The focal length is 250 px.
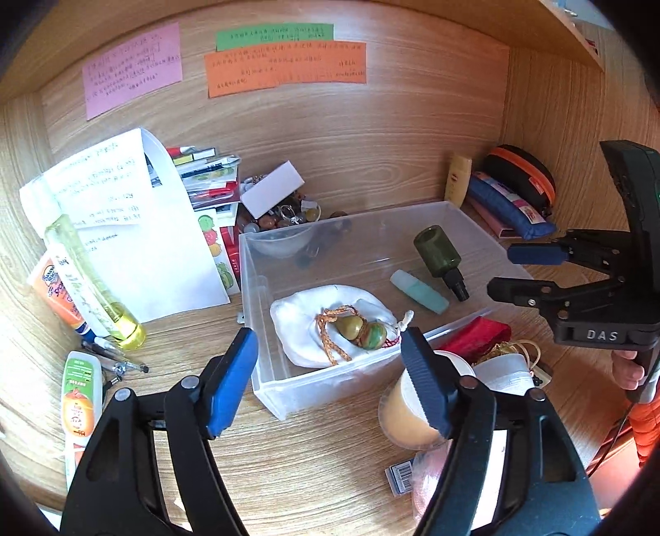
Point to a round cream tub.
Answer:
(406, 417)

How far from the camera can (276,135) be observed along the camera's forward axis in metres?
0.30

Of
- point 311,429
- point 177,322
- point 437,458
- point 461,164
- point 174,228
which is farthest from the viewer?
point 461,164

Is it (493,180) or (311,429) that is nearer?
(311,429)

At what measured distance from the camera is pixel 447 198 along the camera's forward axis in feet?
1.39

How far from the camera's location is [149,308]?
24.3cm

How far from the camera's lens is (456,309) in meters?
0.26

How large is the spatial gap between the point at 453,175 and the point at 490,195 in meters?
0.07

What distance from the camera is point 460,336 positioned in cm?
15.4

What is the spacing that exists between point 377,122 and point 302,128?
0.370 feet

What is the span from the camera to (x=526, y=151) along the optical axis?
0.34 meters

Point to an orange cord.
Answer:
(328, 338)

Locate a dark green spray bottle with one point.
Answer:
(439, 252)

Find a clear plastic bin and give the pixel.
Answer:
(264, 355)

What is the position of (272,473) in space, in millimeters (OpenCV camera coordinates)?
(-46, 161, 145)

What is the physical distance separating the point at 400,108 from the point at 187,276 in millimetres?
369

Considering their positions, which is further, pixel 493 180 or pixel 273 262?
pixel 493 180

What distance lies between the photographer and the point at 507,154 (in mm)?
341

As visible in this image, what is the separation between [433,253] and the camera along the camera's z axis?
0.28 metres

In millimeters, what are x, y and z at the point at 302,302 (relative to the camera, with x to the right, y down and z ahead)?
(-17, 21, 153)

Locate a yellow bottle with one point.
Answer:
(95, 280)

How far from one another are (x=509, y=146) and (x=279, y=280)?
463 mm

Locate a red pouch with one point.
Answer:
(474, 336)
